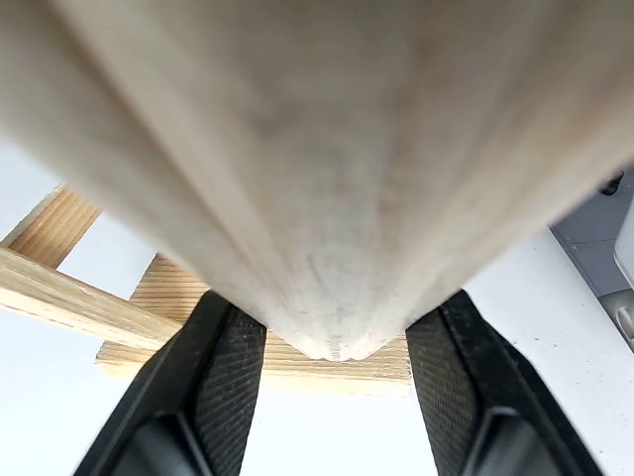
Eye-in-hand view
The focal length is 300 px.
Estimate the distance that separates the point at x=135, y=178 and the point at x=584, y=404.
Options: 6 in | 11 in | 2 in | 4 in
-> 11 in
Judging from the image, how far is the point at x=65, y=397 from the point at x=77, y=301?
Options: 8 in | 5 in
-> 8 in
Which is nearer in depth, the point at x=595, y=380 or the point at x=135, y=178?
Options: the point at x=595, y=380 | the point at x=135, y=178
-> the point at x=135, y=178
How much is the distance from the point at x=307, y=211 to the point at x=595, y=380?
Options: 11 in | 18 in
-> 11 in
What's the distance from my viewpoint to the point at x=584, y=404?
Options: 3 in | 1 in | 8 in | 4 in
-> 8 in
